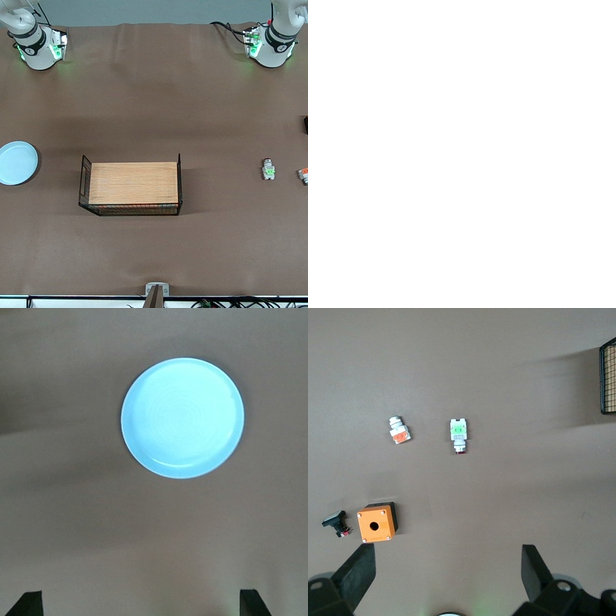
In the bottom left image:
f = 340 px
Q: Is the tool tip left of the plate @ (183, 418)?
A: Yep.
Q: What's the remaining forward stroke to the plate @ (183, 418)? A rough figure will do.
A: About 0.37 meters.
